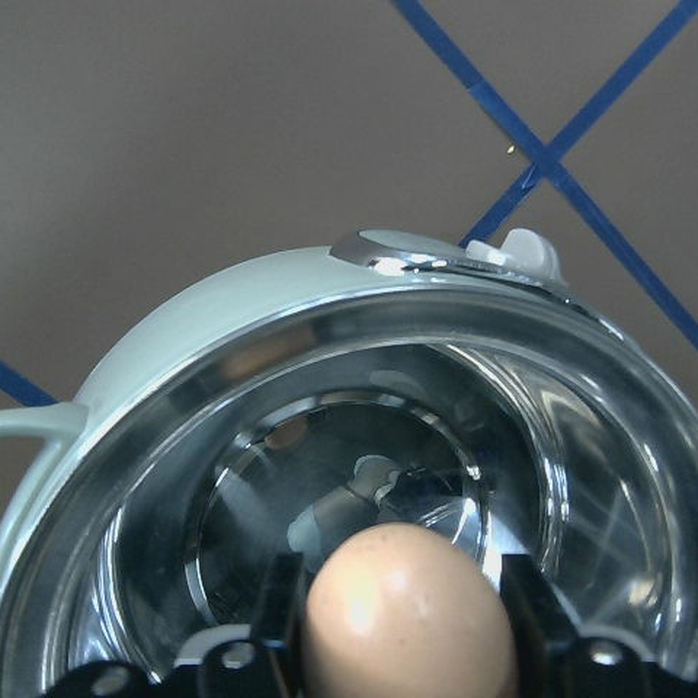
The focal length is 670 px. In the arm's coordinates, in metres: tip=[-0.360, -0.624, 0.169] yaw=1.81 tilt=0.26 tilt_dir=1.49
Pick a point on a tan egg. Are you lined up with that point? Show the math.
Tan egg: at (407, 621)
Going straight down, the gripper lands at: (307, 442)
Gap right in the picture ~ -0.009 m, ignoring height (the point only appears right of the landing spot because of the viewpoint)
Gap up in the picture ~ 0.014 m, ignoring height (the point only appears below the landing spot because of the viewpoint)
Picture right, in the arm's axes = (cos(yaw), sin(yaw)) = (cos(1.81), sin(1.81)) = (-0.237, 0.972)
Picture up, in the arm's axes = (-sin(yaw), cos(yaw)) = (-0.972, -0.237)
Move = gap right * picture right + gap up * picture up = -0.009 * (-0.237, 0.972) + 0.014 * (-0.972, -0.237) = (-0.011, -0.012) m
New position = tip + move = (-0.360, -0.624) + (-0.011, -0.012) = (-0.371, -0.636) m
Distance to move = sqrt((-0.011)**2 + (-0.012)**2) = 0.016 m
Lined up (within 0.02 m)? 0.016 < 0.02, so yes
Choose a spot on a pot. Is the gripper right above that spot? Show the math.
Pot: at (320, 393)
Going straight down, the gripper lands at: (307, 442)
Gap right in the picture ~ 0.006 m
Gap up in the picture ~ 0.020 m
Picture right, in the arm's axes = (cos(yaw), sin(yaw)) = (cos(1.81), sin(1.81)) = (-0.237, 0.972)
Picture up, in the arm's axes = (-sin(yaw), cos(yaw)) = (-0.972, -0.237)
Move = gap right * picture right + gap up * picture up = 0.006 * (-0.237, 0.972) + 0.020 * (-0.972, -0.237) = (-0.021, 0.001) m
New position = tip + move = (-0.360, -0.624) + (-0.021, 0.001) = (-0.381, -0.623) m
Distance to move = sqrt((-0.021)**2 + 0.001**2) = 0.021 m
Lined up (within 0.02 m)? 0.021 >= 0.02, so no
